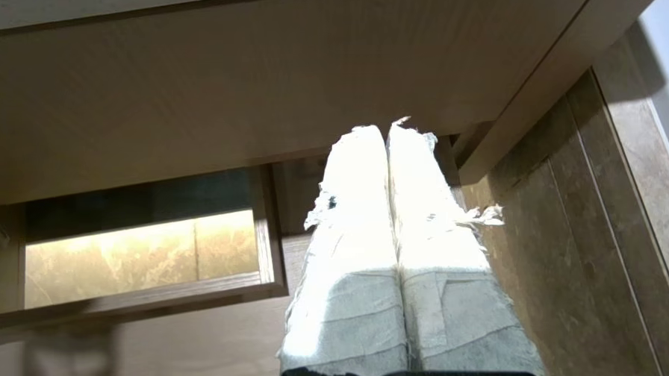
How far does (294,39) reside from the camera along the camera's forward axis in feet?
1.051

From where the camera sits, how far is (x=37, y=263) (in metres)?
0.796

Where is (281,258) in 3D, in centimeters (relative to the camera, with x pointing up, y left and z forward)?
(-10.0, 7.4, 68.7)

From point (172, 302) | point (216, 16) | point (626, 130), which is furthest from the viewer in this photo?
point (172, 302)

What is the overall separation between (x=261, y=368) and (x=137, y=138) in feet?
1.349

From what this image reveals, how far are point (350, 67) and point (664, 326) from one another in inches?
15.20

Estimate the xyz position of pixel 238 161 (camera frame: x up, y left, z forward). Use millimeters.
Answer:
(30, 108, 549)

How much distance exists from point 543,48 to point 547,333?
0.473 metres

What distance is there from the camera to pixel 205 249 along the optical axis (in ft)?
3.245

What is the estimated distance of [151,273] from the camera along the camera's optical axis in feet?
3.199

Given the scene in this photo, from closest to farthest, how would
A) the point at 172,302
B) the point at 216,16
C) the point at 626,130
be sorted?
the point at 216,16 < the point at 626,130 < the point at 172,302

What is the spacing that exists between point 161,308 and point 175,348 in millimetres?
62

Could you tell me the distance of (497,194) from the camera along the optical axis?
791 millimetres

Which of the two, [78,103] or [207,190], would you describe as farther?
[207,190]

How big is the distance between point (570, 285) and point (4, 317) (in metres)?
0.717

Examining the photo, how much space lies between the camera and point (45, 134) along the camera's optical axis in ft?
1.307

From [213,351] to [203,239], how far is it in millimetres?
326

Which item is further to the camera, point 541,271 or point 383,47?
point 541,271

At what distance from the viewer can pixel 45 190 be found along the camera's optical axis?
0.540m

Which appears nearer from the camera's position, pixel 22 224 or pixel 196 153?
pixel 196 153

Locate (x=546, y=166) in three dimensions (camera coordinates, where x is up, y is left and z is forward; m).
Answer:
(0.027, -0.271, 0.605)

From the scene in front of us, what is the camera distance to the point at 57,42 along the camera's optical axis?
0.922 feet

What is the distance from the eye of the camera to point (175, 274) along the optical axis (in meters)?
0.971
